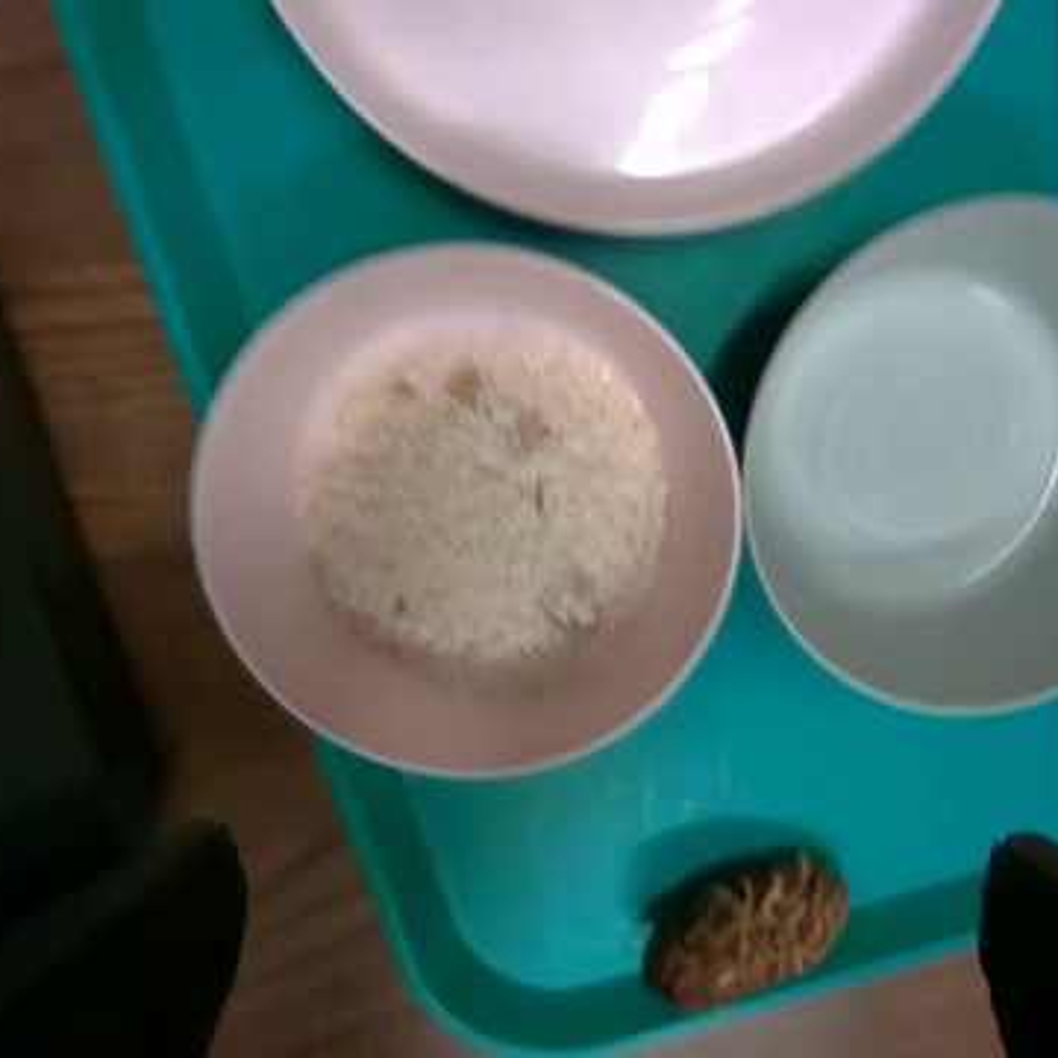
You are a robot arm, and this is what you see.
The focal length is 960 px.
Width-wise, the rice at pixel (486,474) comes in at 9.2 cm.
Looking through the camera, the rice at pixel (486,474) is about 23.9 cm away.
